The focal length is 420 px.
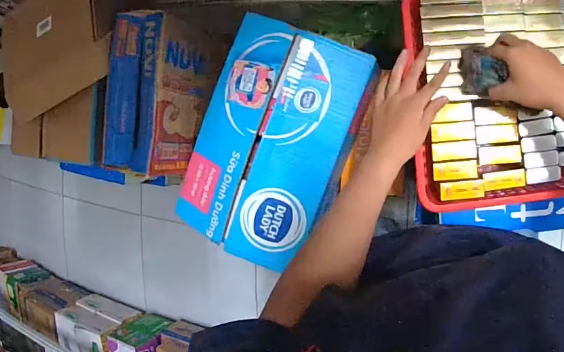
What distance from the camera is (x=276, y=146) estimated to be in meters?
0.709

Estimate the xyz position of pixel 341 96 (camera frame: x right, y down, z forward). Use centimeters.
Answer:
(9.8, -13.2, 68.3)

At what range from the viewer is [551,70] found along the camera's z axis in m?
0.359

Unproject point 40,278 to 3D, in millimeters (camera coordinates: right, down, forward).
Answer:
(-1143, 504, 1663)

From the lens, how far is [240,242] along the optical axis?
2.440 ft

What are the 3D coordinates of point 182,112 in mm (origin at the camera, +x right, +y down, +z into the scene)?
(-187, -110, 757)

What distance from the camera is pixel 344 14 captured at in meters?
0.802

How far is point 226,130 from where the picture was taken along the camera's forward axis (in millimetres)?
746

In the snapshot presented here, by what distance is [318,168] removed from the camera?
2.321 feet

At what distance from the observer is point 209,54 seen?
3.038 feet

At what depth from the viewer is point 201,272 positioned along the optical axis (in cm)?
147.2

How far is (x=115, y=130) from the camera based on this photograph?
741 mm
